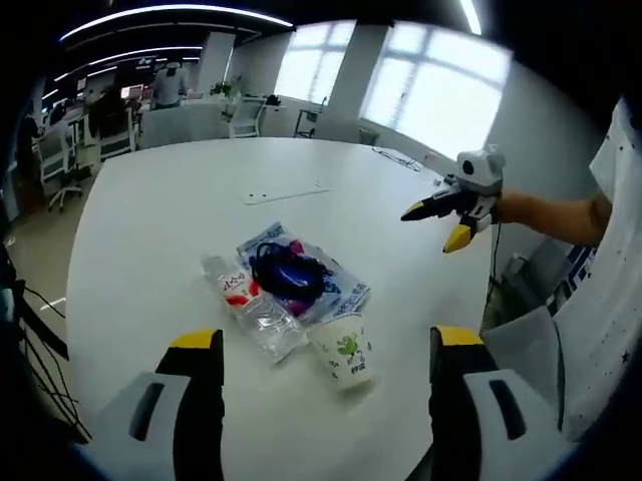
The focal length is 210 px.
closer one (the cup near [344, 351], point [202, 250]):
the cup near [344, 351]
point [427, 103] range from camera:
200.3 cm
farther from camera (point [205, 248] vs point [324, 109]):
point [324, 109]
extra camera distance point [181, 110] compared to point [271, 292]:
46.2 cm
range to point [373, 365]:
20.0 cm
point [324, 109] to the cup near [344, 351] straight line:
354.5 cm
